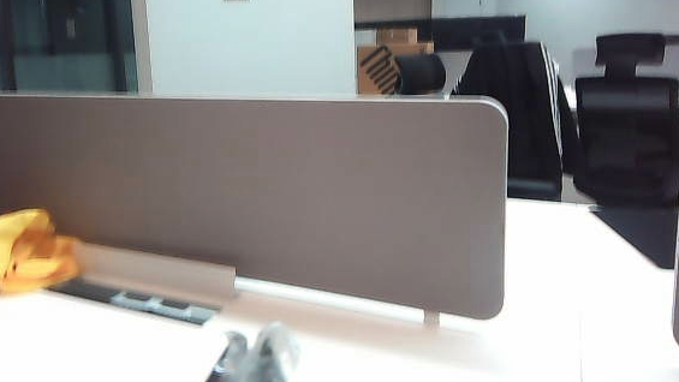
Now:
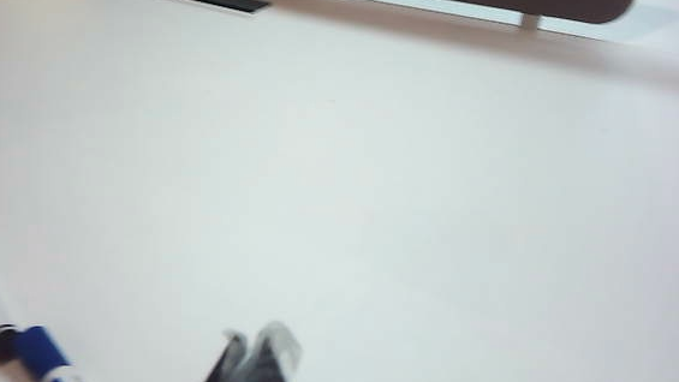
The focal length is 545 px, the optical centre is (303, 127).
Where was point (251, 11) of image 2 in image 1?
[201, 323]
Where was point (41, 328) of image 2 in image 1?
out of view
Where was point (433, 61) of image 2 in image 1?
[354, 373]
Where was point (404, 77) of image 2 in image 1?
out of view
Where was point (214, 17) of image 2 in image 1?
[168, 335]
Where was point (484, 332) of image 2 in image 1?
out of view
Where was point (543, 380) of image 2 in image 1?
out of view
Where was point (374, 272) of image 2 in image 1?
out of view
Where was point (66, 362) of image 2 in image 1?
out of view
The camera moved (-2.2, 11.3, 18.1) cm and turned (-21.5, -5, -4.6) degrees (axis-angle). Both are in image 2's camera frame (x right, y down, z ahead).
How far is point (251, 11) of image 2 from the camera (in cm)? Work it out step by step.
Match in image 1: (201, 323)
Lens distortion: small
With the camera's turn undone = (201, 323) rotated by (21.5, 5, 4.6) degrees = (248, 103)
Shift in y = 103 − 11 = 92 px
Pixels from centre = 103 − 127 = -24 px
Depth = (focal length × move down − pixels from centre × move ahead) ÷ shift = (545 × 11.3 − (-24) × 18.1) ÷ 92 = (6158.5 − (-434.4)) ÷ 92 = 6592.9 ÷ 92 = 71.7 cm
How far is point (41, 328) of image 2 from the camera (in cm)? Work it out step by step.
Match in image 1: out of view, so can't triangulate
Depth ≈ 26.0 cm
